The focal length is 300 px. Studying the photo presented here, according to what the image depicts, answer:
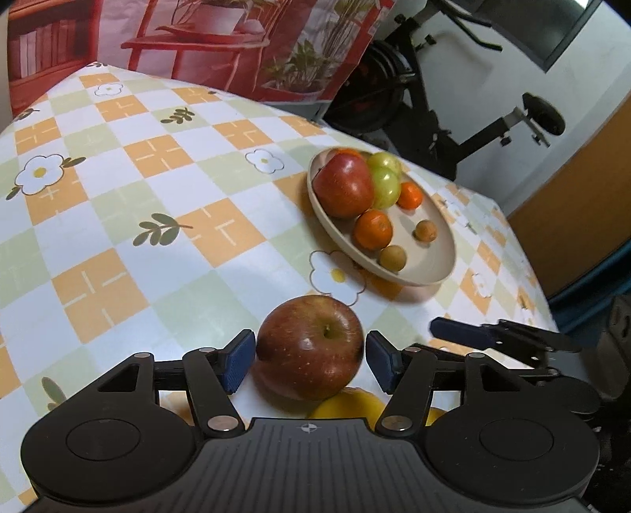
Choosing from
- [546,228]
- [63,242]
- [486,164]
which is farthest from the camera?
[486,164]

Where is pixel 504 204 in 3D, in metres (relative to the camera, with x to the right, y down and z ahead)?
(0.993, -0.315, 1.237)

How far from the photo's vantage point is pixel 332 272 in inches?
10.10

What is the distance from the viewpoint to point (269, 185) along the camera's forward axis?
283mm

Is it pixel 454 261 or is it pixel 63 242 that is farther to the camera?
pixel 454 261

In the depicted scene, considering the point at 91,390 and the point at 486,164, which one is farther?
the point at 486,164

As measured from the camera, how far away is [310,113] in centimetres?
120.0

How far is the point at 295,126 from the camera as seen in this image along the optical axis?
375 mm

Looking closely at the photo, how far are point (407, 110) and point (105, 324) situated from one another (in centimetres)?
132.8

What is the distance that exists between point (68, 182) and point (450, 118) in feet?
4.996

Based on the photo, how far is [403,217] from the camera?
0.346 metres

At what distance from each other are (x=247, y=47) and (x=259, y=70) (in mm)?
118

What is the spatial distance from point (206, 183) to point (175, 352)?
15.4 cm

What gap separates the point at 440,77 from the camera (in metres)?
1.140

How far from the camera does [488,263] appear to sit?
1.310 feet

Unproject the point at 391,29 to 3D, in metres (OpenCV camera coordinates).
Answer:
(0.358, -1.042, 0.944)

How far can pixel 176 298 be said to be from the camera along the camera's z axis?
7.28 inches

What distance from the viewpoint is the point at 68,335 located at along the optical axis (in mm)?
136

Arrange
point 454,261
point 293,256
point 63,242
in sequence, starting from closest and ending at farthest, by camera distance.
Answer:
point 63,242
point 293,256
point 454,261

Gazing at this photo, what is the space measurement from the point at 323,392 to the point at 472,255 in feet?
1.140

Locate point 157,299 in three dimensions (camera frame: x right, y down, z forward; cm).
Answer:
(-10.1, 2.2, 17.8)

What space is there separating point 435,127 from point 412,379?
114.0 cm

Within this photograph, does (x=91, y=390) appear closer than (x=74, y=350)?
Yes
